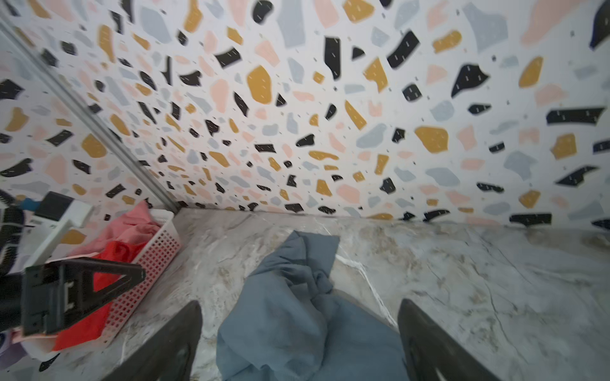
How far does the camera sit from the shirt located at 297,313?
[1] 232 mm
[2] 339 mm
2
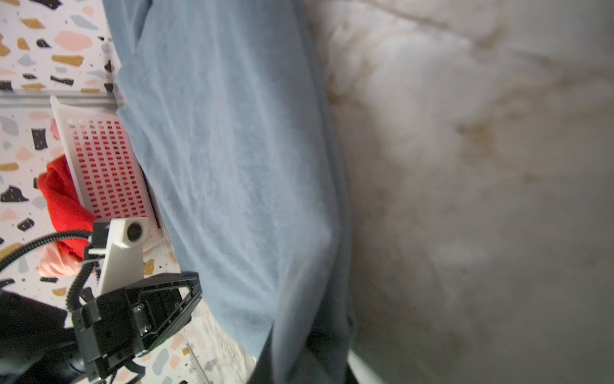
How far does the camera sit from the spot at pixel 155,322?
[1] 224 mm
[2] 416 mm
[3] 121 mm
1
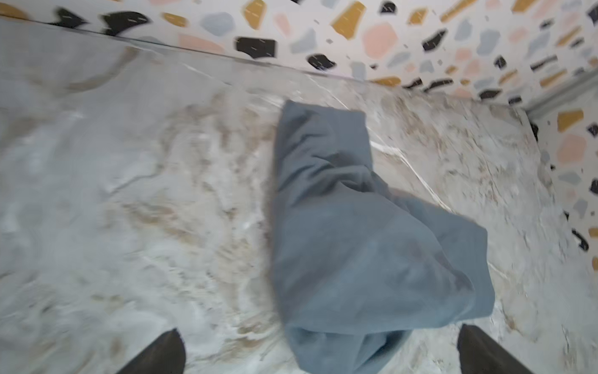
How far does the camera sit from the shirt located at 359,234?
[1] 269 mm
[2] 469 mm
1
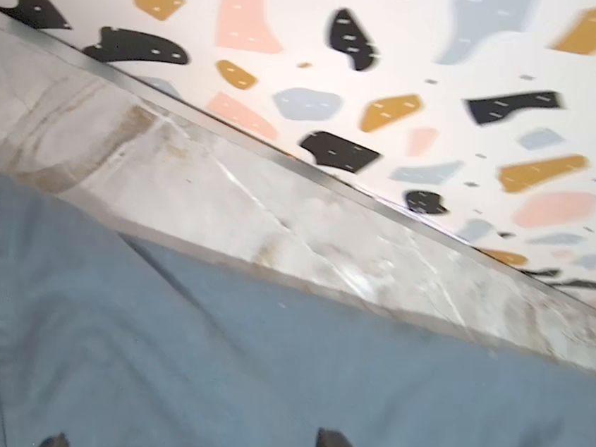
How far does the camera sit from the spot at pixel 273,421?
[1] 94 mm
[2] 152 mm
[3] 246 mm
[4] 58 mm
3
